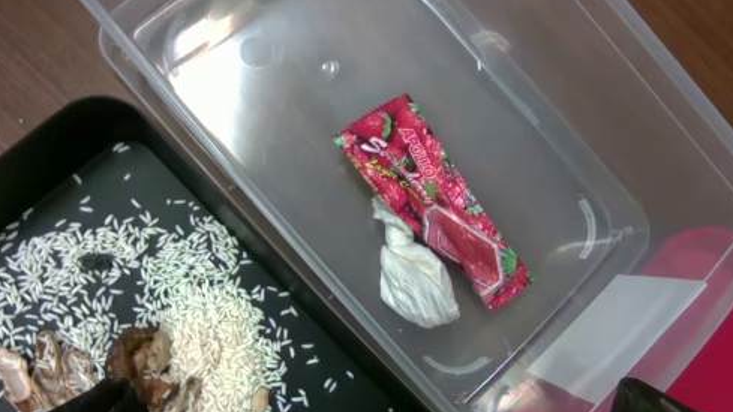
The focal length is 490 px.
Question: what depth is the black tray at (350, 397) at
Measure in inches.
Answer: Around 10.9 in.

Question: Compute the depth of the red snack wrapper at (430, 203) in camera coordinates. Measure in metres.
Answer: Around 0.276 m.

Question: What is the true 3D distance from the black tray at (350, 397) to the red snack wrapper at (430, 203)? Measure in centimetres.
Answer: Around 12.0 cm.

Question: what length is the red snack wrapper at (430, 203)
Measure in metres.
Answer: Around 0.134 m.

